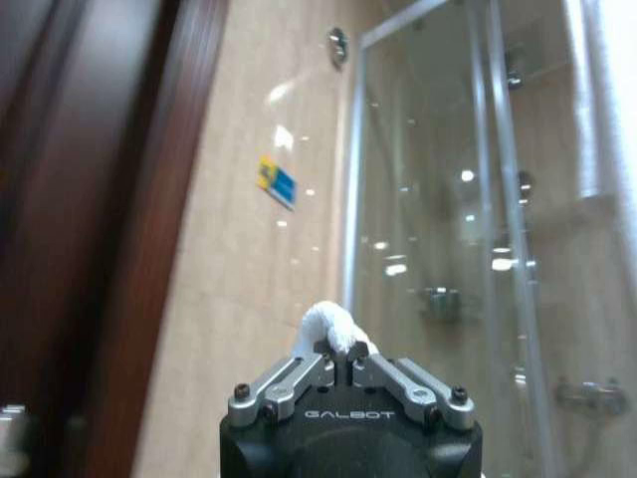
From where the camera sits, does point column 366, row 307 lie nearer than point column 509, row 341?
Answer:
No
How far back from the lens is point column 449, row 231?
Answer:
Approx. 821 millimetres
In the actual world, point column 381, row 257 is how far from point column 366, row 307?
Answer:
Approx. 112 millimetres
Find how much deeper point column 381, row 257 is than point column 237, row 38 in this image.
Answer:
Approx. 195 millimetres
